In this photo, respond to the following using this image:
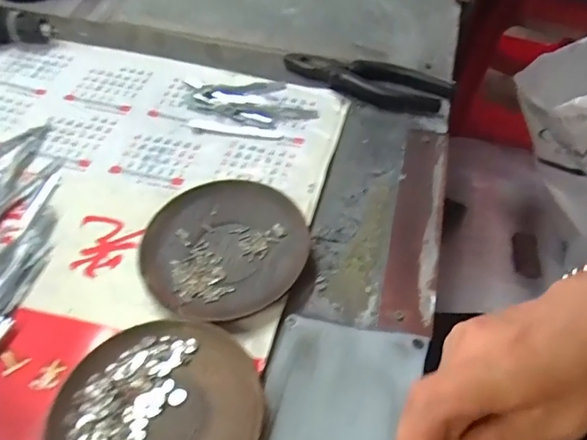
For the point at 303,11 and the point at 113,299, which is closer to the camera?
the point at 113,299

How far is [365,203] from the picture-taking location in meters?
0.40

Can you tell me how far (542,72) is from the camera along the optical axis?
81.8 cm

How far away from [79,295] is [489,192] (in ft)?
3.12

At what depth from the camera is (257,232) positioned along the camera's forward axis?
0.38 m

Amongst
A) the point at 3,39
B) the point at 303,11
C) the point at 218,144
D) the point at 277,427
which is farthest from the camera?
the point at 303,11

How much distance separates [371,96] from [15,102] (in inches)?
12.84

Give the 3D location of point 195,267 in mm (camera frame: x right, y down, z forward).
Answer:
(-68, 33, 361)

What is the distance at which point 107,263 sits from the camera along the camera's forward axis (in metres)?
0.37

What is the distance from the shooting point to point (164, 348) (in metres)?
0.32

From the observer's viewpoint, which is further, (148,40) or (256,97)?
(148,40)

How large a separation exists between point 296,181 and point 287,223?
0.05 meters

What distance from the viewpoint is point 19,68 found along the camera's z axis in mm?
518

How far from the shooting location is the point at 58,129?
1.522ft

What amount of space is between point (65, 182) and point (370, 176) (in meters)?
0.25

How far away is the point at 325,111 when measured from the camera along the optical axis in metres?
0.47

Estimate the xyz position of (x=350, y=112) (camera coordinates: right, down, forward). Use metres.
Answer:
(0.055, -0.101, 0.471)

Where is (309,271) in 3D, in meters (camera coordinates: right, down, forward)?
(0.012, 0.037, 0.363)

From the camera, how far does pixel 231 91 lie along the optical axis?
1.581ft

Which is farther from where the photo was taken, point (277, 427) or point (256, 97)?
point (256, 97)

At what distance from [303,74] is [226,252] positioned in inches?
8.76

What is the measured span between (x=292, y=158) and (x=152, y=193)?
4.58 inches

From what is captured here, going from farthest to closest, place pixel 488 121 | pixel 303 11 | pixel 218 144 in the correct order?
pixel 488 121 > pixel 303 11 > pixel 218 144
